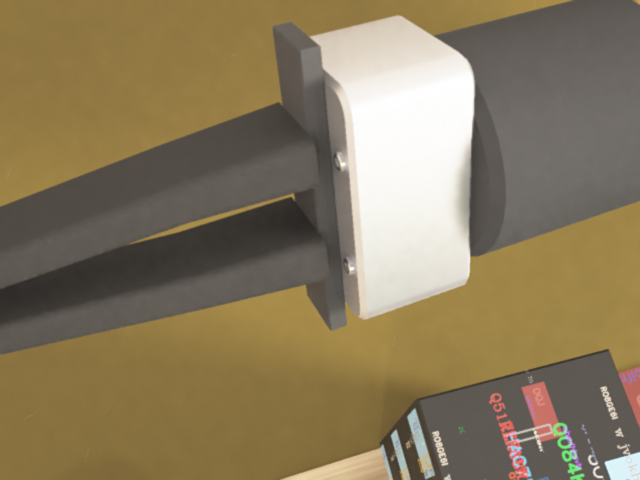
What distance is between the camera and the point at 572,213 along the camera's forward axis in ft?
0.738

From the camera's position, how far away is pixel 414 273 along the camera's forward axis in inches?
8.81

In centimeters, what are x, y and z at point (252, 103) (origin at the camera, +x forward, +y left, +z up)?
(43.7, 3.8, 7.7)

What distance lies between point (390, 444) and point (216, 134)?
180 millimetres

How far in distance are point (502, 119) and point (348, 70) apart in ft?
0.139

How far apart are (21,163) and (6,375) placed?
11.5 cm

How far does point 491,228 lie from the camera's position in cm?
21.6

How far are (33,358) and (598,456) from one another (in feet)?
0.884

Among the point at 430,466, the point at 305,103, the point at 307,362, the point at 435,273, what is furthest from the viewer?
the point at 307,362

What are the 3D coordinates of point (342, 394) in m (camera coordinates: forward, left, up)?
(0.381, -0.011, -0.076)

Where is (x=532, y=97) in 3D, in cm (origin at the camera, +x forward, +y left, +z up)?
(20.5, -5.6, 3.8)

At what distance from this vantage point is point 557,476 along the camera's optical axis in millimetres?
239

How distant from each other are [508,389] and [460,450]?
0.082 feet

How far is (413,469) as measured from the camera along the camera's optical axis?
286 millimetres

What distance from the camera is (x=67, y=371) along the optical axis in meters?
0.383

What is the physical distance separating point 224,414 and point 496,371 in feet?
0.445

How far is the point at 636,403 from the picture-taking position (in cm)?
38.1

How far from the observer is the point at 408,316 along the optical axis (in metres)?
0.396

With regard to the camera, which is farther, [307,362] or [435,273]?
[307,362]

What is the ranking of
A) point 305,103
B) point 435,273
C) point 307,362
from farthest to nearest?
1. point 307,362
2. point 435,273
3. point 305,103

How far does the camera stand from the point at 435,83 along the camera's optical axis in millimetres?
193

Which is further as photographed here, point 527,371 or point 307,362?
point 307,362
